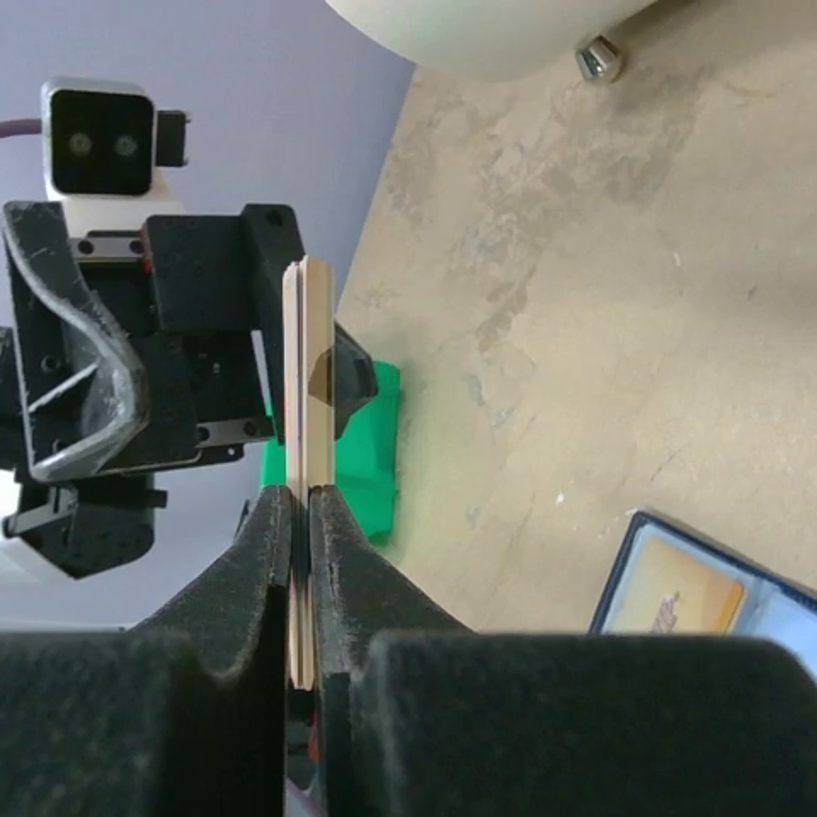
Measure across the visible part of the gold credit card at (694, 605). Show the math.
Real size ~ 5.6 cm
Edge pixels: (625, 580), (734, 620)
Apparent size = sqrt((734 - 625)**2 + (620 - 580)**2) = 116 px
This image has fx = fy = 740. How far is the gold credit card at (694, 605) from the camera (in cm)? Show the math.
Depth = focal length * real size / apparent size = 740 * 5.6 / 116 = 35.7 cm
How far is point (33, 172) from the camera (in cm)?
71.6
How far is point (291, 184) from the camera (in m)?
0.804
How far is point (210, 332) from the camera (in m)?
0.293
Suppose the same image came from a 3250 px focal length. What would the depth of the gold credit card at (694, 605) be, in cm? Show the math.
Depth = focal length * real size / apparent size = 3250 * 5.6 / 116 = 156.9 cm
